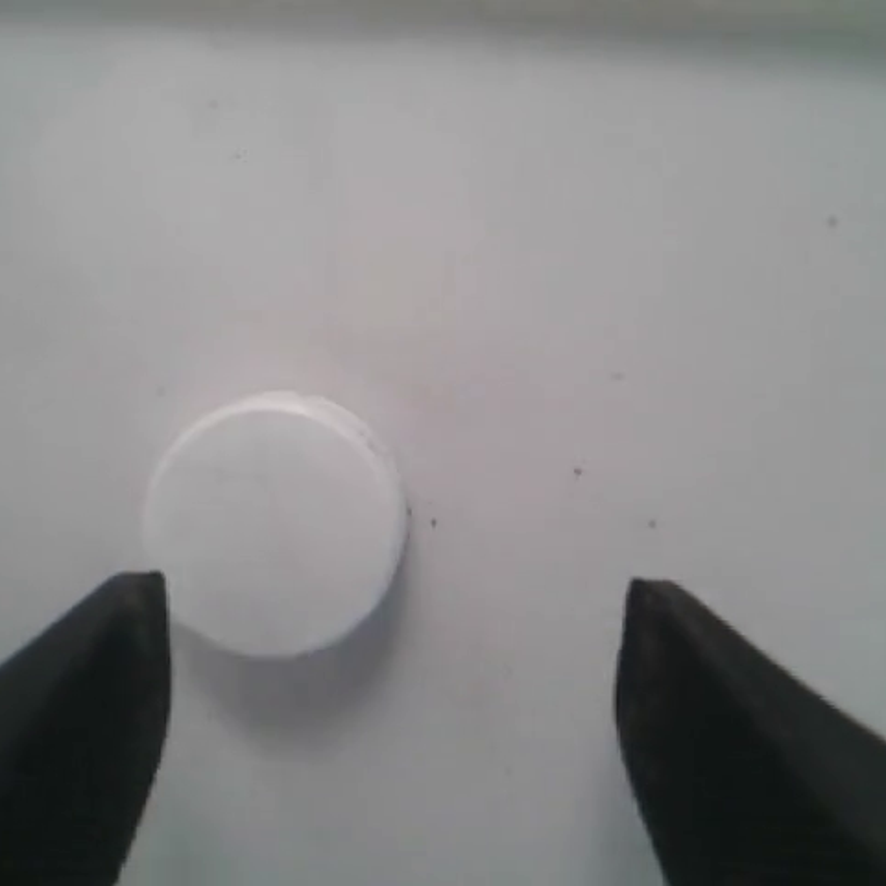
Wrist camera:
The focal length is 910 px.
<question>Say the move that gets the fingers lined up with the glossy white tray at (694, 277). In millimeters, please. No need to be exact.</question>
<answer>49 mm right and 38 mm up, then it's aligned.</answer>
<question>Is the small round white plastic cap at (279, 521) less than 100 mm away from the gripper tips or not? Yes or no?</question>
<answer>Yes</answer>
<question>what's the forward distance to the glossy white tray at (694, 277) from the fingertips along the gripper's axis
In millimeters, please. No need to be exact.</question>
<answer>50 mm in the pointing direction.</answer>
